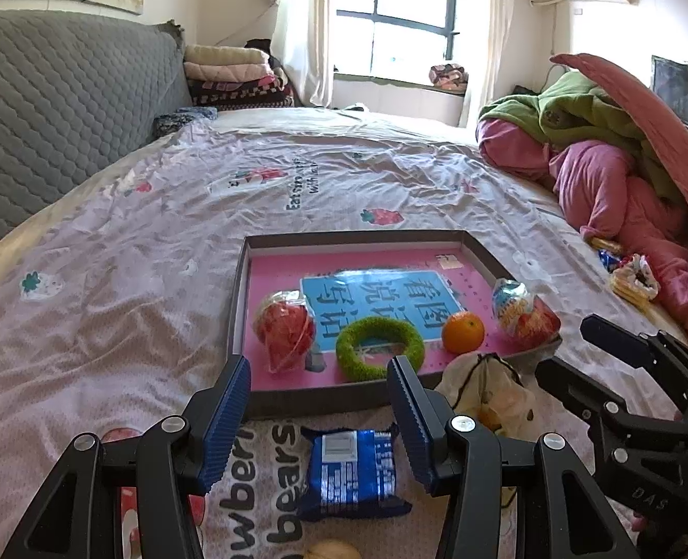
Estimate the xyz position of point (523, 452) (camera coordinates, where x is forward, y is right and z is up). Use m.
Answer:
(0.064, 0.047, -0.044)

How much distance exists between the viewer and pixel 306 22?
75.81 inches

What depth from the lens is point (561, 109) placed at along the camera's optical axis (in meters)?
0.66

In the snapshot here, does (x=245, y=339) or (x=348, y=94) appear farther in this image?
(x=348, y=94)

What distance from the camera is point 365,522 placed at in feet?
0.51

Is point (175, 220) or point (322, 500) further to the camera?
point (175, 220)

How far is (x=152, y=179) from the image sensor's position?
21.67 inches

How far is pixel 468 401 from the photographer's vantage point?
177 millimetres

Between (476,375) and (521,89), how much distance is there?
346.8cm

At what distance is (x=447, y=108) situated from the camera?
8.694 feet

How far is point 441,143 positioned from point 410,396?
1024 mm

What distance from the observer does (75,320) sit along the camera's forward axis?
248 millimetres

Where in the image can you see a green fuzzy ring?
[379,347]

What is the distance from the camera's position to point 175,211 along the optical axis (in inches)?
17.75

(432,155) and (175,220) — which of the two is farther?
(432,155)

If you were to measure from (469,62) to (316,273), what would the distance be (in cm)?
318.1

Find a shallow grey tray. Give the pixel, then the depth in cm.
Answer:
(240,307), 29.4 cm

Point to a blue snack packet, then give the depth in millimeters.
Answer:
[353,473], 163 millimeters

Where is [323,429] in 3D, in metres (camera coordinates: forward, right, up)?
(0.211, -0.013, -0.107)

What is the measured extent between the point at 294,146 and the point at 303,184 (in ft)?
0.89

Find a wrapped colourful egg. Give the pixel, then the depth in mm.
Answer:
(523,310), 258 mm

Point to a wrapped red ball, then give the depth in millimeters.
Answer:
(284,329), 233 millimeters
